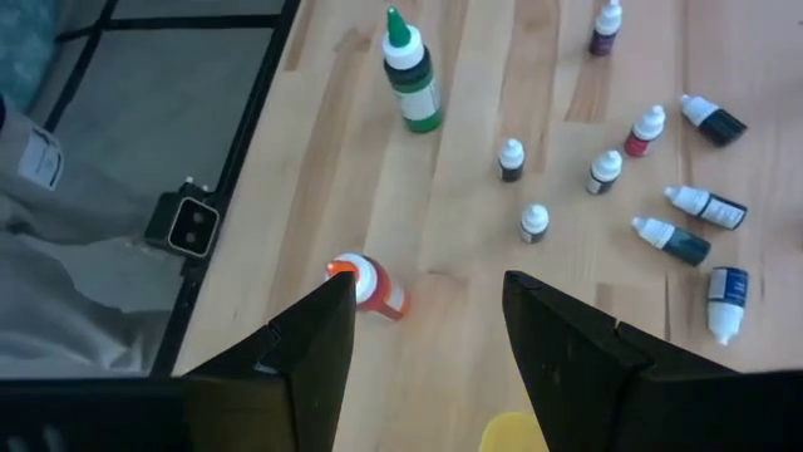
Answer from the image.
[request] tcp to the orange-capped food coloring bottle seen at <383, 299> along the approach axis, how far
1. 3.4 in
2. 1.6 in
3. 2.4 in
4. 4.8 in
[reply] 4
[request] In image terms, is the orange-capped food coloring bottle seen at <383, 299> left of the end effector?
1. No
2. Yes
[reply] 2
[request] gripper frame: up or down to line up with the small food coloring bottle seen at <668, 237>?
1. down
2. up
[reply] 1
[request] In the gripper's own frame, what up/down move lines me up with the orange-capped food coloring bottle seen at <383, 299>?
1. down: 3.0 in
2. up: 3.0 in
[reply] 1
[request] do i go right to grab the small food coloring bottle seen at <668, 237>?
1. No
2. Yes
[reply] 2
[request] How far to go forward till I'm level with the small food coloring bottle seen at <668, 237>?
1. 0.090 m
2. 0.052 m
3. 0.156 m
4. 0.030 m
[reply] 3
